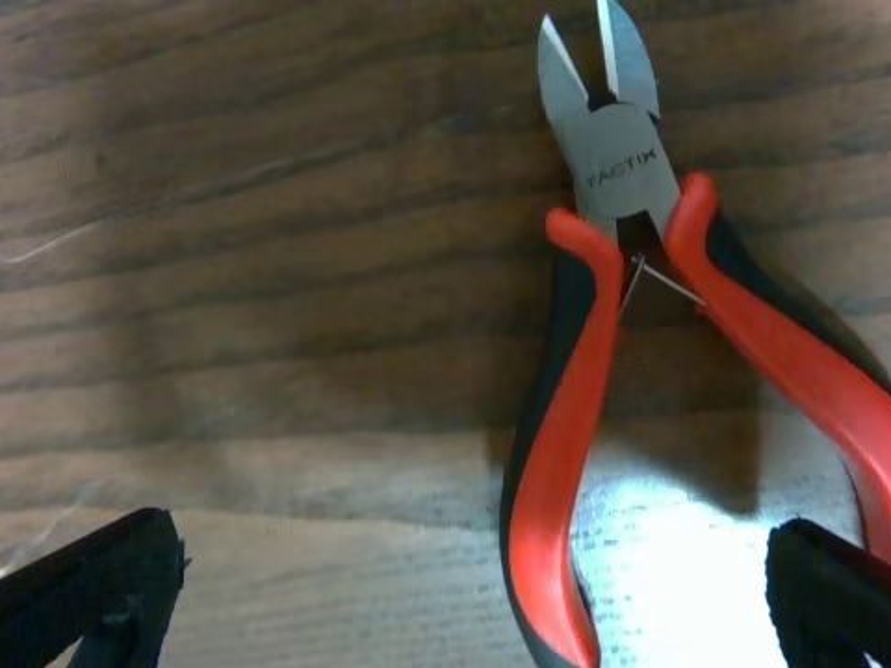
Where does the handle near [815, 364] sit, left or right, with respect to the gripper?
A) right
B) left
A
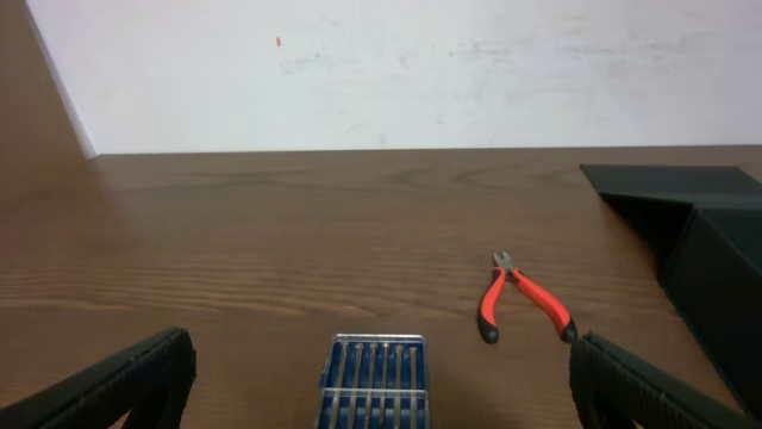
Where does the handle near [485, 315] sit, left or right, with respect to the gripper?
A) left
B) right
B
